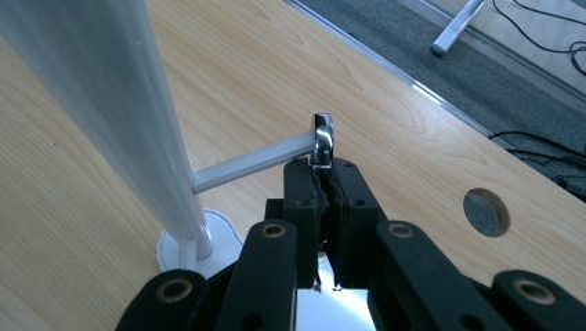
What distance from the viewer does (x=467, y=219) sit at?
0.284 meters

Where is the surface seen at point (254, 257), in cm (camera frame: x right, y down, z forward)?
(-0.8, 1.9, 6.3)

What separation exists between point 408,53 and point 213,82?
1242 millimetres

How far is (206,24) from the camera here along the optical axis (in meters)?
0.327

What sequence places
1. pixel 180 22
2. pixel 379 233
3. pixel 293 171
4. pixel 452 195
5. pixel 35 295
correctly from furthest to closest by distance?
pixel 180 22, pixel 452 195, pixel 35 295, pixel 293 171, pixel 379 233

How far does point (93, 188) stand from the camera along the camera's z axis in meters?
0.236

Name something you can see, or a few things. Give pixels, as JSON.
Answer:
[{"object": "thin side peg", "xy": [250, 162]}]

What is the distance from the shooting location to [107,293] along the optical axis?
0.686 ft

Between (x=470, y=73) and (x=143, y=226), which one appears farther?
(x=470, y=73)

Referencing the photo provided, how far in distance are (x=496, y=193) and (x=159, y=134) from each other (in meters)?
0.331

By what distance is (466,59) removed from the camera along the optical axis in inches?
53.36

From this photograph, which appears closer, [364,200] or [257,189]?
[364,200]

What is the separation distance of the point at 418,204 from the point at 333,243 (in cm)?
22.2

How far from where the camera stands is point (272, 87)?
12.09 inches

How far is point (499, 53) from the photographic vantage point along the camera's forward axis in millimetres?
1417

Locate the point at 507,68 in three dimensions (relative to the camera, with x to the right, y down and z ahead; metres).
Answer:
(1.001, -0.451, 1.385)

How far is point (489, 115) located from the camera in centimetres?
124.4

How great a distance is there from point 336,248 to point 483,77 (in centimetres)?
155.3
